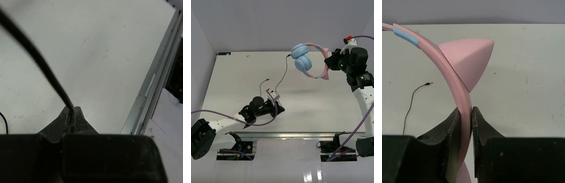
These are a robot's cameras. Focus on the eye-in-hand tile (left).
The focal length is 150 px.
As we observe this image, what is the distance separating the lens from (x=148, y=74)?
353 mm

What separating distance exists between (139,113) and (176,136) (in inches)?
3.72

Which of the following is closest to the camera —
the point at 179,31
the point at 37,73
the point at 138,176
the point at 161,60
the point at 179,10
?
the point at 138,176

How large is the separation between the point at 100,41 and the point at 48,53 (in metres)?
0.122

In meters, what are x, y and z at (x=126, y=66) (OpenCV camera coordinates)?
(0.075, -0.053, 0.333)

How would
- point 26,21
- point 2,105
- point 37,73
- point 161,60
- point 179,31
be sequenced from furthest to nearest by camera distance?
point 179,31 → point 161,60 → point 26,21 → point 37,73 → point 2,105

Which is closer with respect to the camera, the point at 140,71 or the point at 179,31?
the point at 140,71

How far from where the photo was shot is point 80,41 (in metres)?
0.304

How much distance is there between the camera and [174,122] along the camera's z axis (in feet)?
1.099

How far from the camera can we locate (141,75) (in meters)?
0.343

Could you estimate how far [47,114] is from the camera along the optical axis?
0.753 feet

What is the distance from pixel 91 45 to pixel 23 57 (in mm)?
140

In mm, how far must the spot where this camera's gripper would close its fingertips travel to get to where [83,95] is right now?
119

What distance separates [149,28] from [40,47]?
30.3 centimetres

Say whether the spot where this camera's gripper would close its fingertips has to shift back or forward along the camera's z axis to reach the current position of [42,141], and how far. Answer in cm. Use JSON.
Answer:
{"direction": "back", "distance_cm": 10.8}

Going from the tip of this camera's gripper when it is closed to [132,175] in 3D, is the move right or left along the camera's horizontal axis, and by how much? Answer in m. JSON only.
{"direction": "right", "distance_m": 0.026}

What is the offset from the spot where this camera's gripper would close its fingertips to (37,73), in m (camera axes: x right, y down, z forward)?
(-0.072, -0.048, 0.096)

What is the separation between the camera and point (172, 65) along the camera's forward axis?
1.286 ft

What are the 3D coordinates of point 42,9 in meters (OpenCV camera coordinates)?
(-0.097, -0.164, 0.292)

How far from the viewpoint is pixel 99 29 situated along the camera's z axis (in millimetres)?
338

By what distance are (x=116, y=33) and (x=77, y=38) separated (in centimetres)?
10.3

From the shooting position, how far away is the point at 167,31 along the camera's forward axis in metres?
0.446

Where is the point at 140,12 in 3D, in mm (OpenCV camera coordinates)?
(134, -216, 422)

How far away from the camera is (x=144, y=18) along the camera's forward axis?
42.1 cm

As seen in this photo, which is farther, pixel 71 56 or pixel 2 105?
pixel 71 56

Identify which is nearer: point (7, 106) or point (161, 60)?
point (7, 106)
